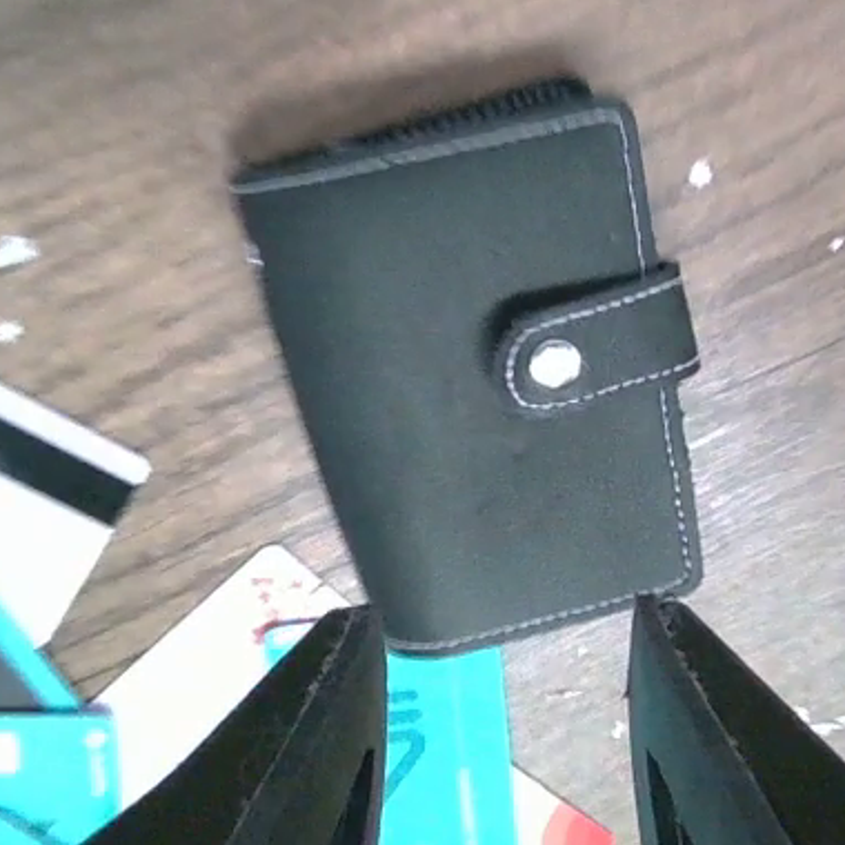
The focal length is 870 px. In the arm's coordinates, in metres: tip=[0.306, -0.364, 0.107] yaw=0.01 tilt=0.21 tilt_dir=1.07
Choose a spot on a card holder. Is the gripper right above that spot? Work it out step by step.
Card holder: at (479, 307)
Where the gripper would land: (466, 415)
Gap right in the picture ≈ 0.002 m
Gap up in the picture ≈ 0.021 m
Picture right, in the arm's axes = (cos(yaw), sin(yaw)) = (cos(0.01), sin(0.01)) = (1.000, 0.010)
Picture up, in the arm's axes = (-sin(yaw), cos(yaw)) = (-0.010, 1.000)
Move = gap right × picture right + gap up × picture up = 0.002 × (1.000, 0.010) + 0.021 × (-0.010, 1.000) = (0.002, 0.021) m
Target = tip + move = (0.306, -0.364) + (0.002, 0.021) = (0.308, -0.343) m
Length of the move = √(0.002² + 0.021²) = 0.021 m
Lined up (within 0.02 m)? 0.021 ≥ 0.02, so no
